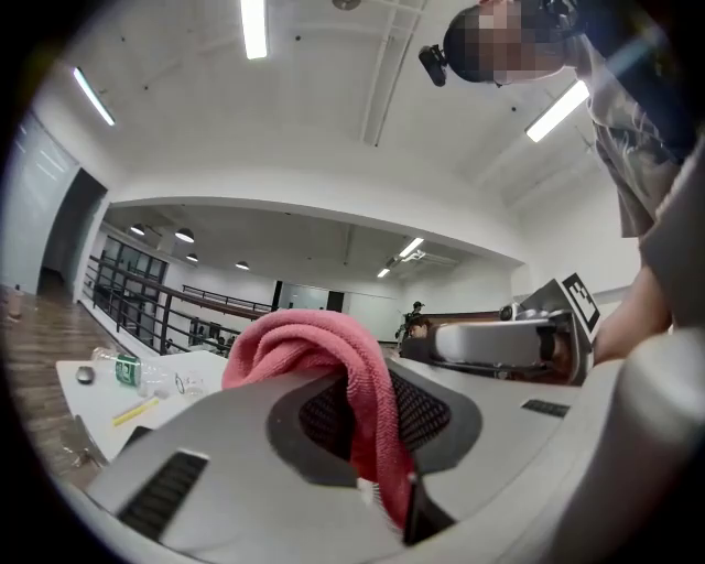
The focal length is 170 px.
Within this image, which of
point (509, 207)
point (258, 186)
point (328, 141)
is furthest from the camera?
point (509, 207)

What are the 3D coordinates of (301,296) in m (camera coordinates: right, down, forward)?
(-2.421, 0.858, 5.710)

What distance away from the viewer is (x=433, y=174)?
2043 millimetres

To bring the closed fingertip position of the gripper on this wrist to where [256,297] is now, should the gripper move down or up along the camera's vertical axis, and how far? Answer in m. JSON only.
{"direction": "down", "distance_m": 0.845}

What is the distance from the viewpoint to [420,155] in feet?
6.74

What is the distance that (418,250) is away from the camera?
3.89m

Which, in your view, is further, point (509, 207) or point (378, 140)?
point (509, 207)

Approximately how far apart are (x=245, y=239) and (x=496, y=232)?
22.490ft

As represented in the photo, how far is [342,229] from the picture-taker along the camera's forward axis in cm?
442.3

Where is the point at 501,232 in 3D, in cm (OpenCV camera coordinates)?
(201.9, -60.9, 205.0)

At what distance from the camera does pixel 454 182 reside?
6.865 feet

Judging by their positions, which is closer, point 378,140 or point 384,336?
point 378,140

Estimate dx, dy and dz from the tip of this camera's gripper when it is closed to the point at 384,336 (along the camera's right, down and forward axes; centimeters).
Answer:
(61.7, 224.9, 562.6)

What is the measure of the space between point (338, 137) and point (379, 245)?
11.207 feet

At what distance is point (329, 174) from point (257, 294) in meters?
5.41

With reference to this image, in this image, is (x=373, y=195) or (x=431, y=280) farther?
(x=431, y=280)

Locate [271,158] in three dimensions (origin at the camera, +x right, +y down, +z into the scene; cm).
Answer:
(-122.1, -146.3, 165.8)

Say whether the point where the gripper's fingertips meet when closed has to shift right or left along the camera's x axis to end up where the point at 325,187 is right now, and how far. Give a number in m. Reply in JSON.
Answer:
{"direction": "left", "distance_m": 0.483}

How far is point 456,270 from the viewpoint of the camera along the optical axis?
159.84 inches

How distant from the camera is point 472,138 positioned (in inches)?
62.65

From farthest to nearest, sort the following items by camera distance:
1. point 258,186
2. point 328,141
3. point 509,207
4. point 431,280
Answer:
point 431,280 > point 509,207 > point 328,141 > point 258,186

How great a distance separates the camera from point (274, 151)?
1.68 metres

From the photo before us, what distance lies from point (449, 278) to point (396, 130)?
374.4cm

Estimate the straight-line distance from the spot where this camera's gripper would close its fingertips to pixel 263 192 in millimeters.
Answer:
2088

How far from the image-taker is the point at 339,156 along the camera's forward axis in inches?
71.77

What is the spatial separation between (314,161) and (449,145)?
1.84 metres

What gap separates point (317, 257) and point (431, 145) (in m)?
4.84
